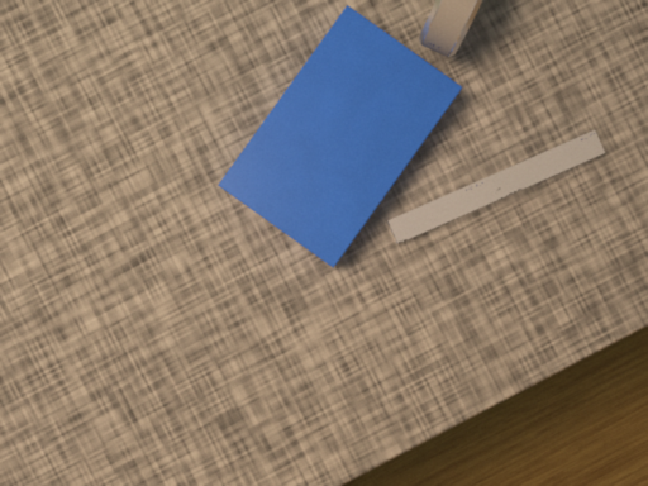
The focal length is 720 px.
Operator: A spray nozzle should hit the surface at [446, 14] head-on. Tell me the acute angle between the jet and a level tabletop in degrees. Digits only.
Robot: 55
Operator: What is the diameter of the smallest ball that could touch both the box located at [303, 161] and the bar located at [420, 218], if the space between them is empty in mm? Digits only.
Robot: 16
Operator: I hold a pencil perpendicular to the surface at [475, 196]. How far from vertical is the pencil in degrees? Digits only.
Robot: 0
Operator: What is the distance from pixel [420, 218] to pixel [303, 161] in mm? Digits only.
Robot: 121
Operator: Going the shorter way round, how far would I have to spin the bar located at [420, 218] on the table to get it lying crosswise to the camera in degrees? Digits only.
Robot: 24
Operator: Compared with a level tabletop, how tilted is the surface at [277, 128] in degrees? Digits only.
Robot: 0
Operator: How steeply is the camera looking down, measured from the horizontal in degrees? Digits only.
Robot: 89
